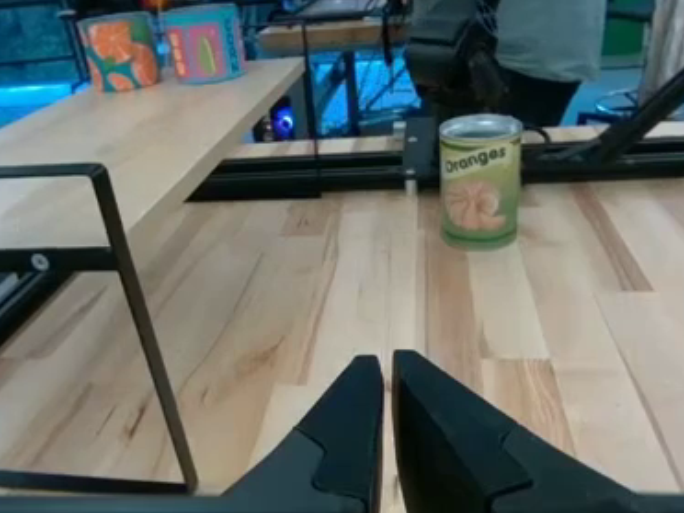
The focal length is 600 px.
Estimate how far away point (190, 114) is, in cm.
41.4
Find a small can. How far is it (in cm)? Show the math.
Pixel: (478, 136)
Edge pixels: (480, 114), (480, 245)
Apparent size = 245 − 114 = 131 px
Real size ≈ 10.8 cm
Distance from the camera = focal length × real size ÷ apparent size = 600 × 10.8 ÷ 131 = 49.5 cm
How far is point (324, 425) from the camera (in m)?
0.075
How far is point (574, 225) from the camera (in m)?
0.533
